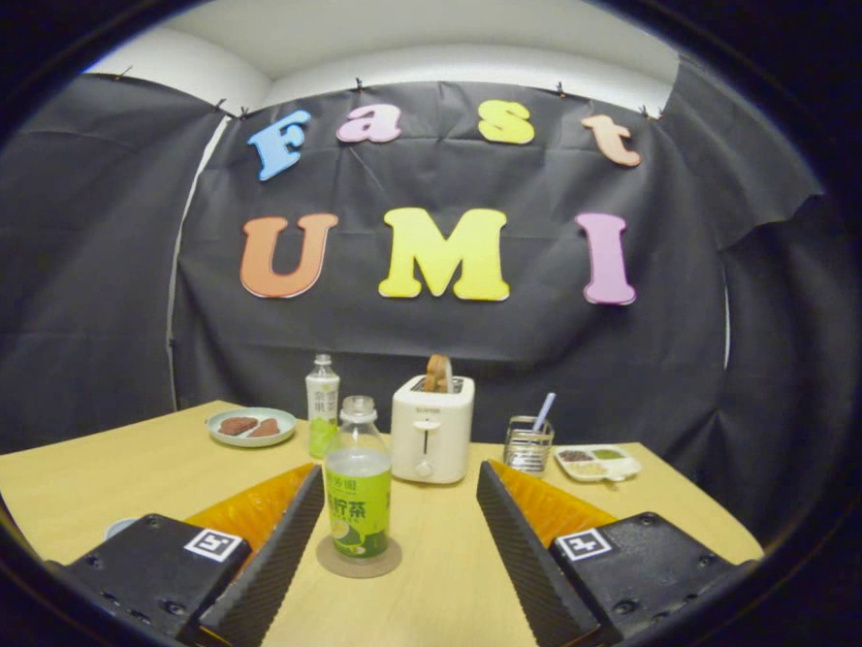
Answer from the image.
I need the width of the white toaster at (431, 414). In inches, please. 4.9 inches
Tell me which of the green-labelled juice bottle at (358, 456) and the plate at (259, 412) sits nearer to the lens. the green-labelled juice bottle
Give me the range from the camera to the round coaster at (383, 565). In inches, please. 9.7 inches
